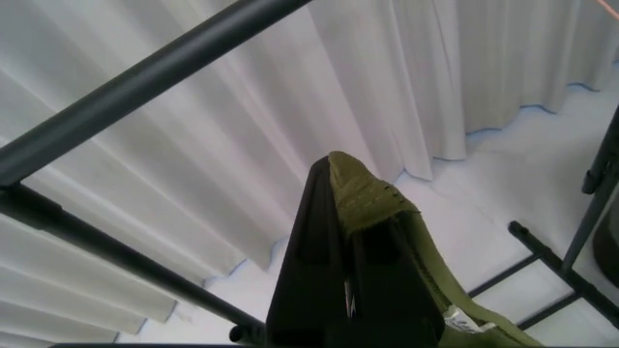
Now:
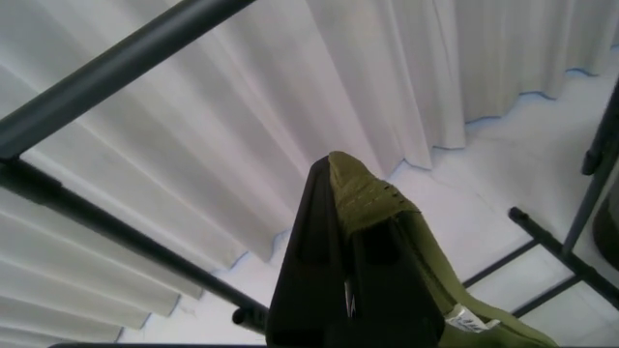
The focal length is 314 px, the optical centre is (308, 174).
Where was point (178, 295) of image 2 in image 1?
[175, 301]
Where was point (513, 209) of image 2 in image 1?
[512, 223]
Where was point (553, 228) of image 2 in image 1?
[553, 244]
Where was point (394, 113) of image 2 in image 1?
[395, 124]
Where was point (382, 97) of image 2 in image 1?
[384, 108]
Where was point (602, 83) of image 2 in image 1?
[603, 99]
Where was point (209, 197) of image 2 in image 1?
[208, 205]
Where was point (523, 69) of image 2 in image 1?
[525, 82]
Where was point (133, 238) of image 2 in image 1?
[132, 258]
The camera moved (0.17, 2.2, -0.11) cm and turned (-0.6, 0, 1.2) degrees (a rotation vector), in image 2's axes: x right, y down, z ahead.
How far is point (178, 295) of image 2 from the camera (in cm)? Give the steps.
Same point in image 1: (175, 301)
Lens distortion: small
Without the rotation = (175, 301) rotated by (0.6, 0, -1.2) degrees = (178, 300)
Disparity in y = 300 - 295 = 5 px, too small to triangulate
Estimated depth: about 145.7 cm
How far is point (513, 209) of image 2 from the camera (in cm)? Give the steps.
Same point in image 1: (512, 223)
Lens distortion: small
Without the rotation = (512, 223) rotated by (0.6, 0, -1.2) degrees = (513, 215)
Disparity in y = 215 - 209 = 6 px, too small to triangulate
Estimated depth: about 109.7 cm
